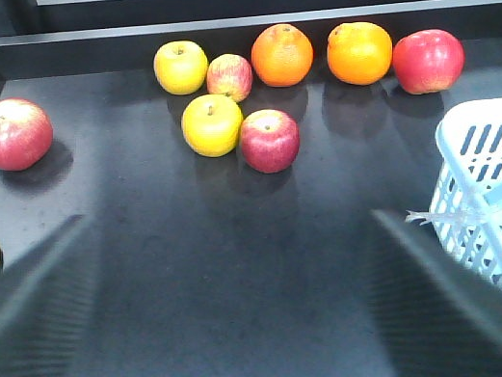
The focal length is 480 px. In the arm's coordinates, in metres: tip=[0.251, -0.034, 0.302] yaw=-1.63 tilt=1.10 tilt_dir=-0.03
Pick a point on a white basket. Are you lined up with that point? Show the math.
White basket: at (490, 207)
Going straight down, the gripper lands: below the picture
Gap right in the picture ≈ 0.199 m
Gap up in the picture ≈ 0.144 m
Picture right, in the arm's axes = (cos(yaw), sin(yaw)) = (cos(-1.63), sin(-1.63)) = (-0.059, -0.998)
Picture up, in the arm's axes = (-sin(yaw), cos(yaw)) = (0.998, -0.059)
Move = gap right × picture right + gap up × picture up = 0.199 × (-0.059, -0.998) + 0.144 × (0.998, -0.059) = (0.132, -0.207) m
Target = tip + move = (0.251, -0.034) + (0.132, -0.207) = (0.383, -0.241) m
Length of the move = √(0.132² + (-0.207)²) = 0.246 m
Lined up (within 0.02 m)? 0.246 ≥ 0.02, so no
